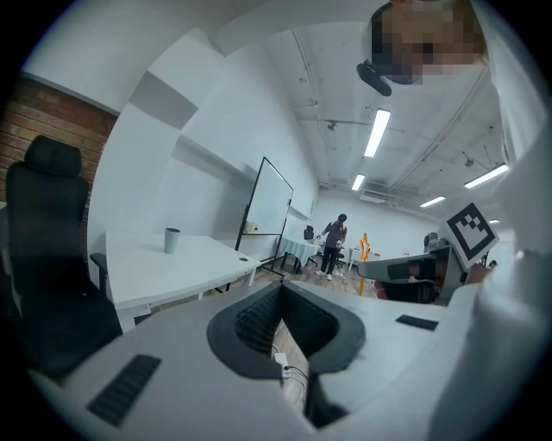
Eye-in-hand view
**Estimate how far from the lens the standing person at (333,245) is. Reply in plain English.**
Roughly 260 centimeters from the viewpoint.

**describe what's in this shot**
A fisheye view of an office-like room with a black chair by a brick wall, a white table with a cup on it, a whiteboard on a stand, and people, with gripper jaws in the foreground.

**So how much further back is the whiteboard at (268,206) than the small cup at (172,241), then? Reply in plain English.**
I'd say 115 centimeters.

**How far does the camera sit from the point at (274,205)? Reply in plain English.**
Close to 183 centimeters.

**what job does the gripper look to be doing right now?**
It's not clear; the jaws look empty, and the gripper is just facing a room with a white table.

**distance from the whiteboard at (268,206) to the point at (308,327)? Reply in plain English.**
164 centimeters

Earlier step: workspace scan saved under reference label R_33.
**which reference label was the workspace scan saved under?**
The scan was saved under R_33.

